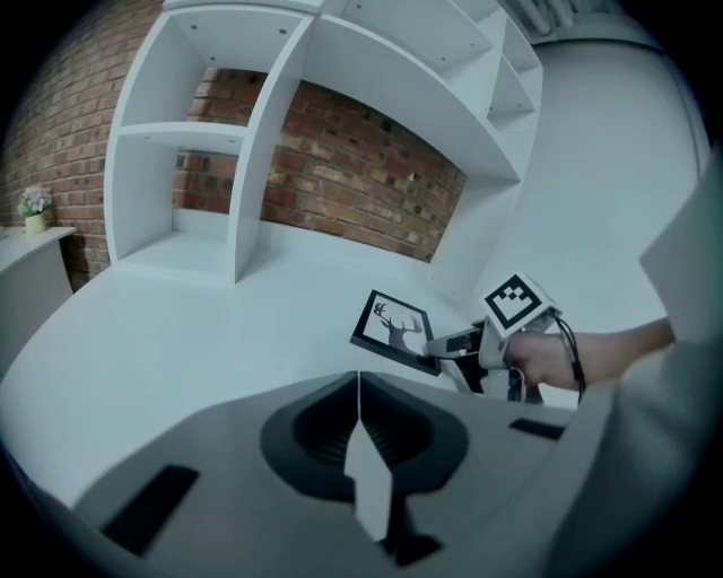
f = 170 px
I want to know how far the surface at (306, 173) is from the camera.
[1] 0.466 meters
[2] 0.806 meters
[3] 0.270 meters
[1] 0.466 meters
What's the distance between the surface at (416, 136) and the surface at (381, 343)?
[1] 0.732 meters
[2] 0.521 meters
[1] 0.732 meters
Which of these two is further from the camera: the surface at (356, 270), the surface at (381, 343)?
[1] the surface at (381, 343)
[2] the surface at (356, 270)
[2] the surface at (356, 270)
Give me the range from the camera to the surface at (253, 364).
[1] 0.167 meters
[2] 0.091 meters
[1] 0.167 meters
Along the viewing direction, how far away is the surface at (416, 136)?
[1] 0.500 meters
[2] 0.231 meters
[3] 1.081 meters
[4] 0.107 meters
[1] 0.500 meters
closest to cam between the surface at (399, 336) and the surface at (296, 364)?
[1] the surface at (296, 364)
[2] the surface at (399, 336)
[1] the surface at (296, 364)
